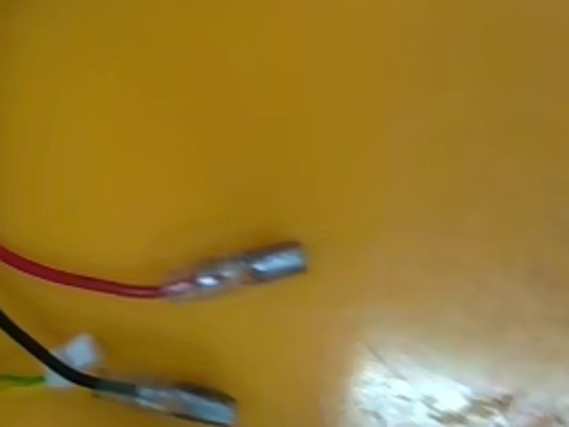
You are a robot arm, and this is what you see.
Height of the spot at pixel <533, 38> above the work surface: 0.0 inches
